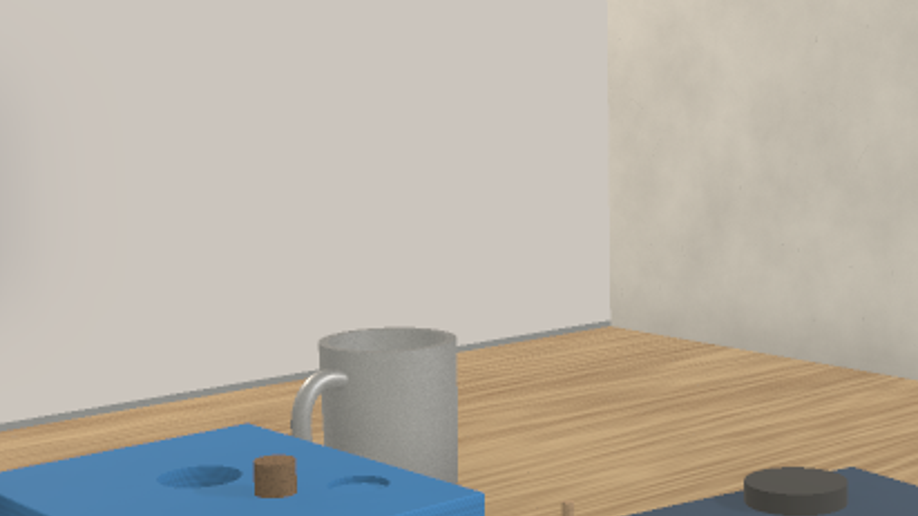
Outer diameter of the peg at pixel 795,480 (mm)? 47 millimetres
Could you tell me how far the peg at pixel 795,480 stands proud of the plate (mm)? 10 millimetres
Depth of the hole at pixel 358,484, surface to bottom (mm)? 3 millimetres
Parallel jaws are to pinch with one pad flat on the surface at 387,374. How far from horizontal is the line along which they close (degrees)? 0°
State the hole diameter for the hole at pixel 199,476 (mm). 37 millimetres
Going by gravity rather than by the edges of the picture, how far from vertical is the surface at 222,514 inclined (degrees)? 87°
